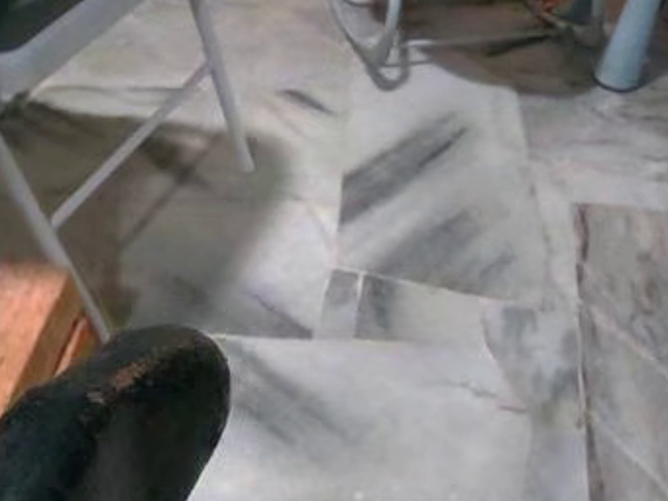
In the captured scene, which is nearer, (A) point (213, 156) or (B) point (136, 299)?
(B) point (136, 299)

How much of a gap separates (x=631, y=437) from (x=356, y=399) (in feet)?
1.137

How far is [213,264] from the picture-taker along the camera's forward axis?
3.810ft

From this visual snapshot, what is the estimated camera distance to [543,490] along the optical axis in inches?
35.76

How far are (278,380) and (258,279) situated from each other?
17.9 centimetres

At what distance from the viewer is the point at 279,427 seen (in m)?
0.964

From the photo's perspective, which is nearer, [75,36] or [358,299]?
[75,36]

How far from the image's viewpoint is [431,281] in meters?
1.147

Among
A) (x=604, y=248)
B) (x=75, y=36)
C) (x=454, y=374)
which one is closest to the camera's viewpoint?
(x=75, y=36)

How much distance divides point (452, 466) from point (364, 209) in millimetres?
467

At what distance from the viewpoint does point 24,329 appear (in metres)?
0.818

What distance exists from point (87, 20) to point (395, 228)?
0.535 m

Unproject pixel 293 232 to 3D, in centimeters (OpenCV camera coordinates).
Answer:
(-5.9, -2.5, 121.2)

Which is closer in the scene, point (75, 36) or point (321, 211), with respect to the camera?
point (75, 36)

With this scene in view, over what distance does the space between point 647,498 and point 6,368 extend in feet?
2.350

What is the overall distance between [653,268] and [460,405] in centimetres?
41.2

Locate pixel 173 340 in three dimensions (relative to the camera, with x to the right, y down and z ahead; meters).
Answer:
(-0.019, 0.011, 0.097)

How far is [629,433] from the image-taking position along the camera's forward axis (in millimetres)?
968

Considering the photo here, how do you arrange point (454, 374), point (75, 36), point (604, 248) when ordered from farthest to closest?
point (604, 248) → point (454, 374) → point (75, 36)

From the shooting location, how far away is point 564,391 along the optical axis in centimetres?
101.0

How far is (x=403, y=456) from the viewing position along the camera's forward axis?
3.075ft

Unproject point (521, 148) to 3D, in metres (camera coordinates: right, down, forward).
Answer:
(0.325, -0.175, 1.390)

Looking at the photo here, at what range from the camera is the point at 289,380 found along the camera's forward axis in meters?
1.016
